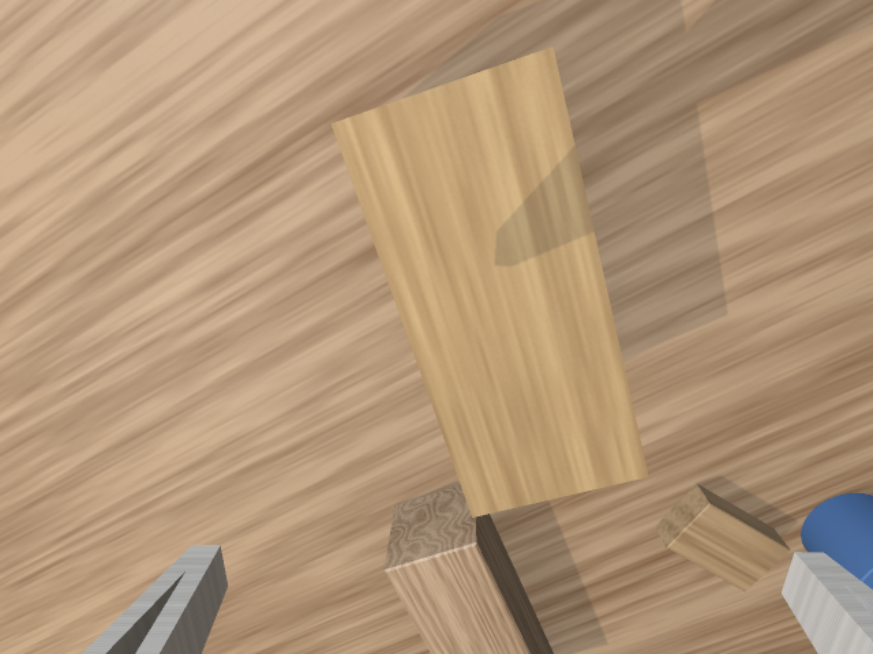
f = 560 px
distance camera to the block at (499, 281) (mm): 149
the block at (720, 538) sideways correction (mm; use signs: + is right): +114
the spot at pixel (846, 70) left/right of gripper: right
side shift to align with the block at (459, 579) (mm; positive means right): -3
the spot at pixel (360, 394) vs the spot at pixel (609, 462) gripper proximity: spot at pixel (609, 462)
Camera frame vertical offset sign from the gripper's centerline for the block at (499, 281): up
